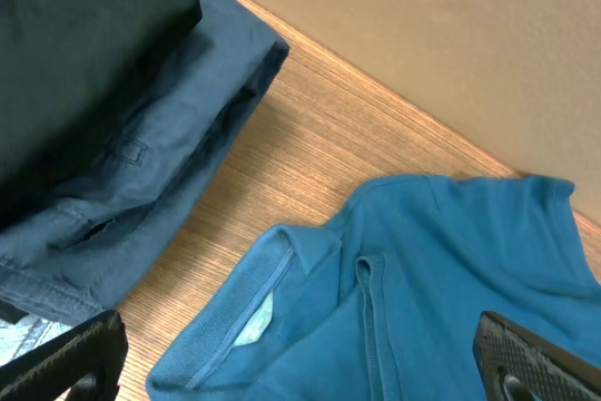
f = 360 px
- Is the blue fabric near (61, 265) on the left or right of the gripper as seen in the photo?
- left
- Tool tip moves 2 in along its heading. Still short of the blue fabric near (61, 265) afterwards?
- yes
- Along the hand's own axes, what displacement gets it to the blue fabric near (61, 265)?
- left 5.4 in, down 2.0 in, forward 3.8 in
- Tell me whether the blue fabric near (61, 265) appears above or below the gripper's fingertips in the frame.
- above
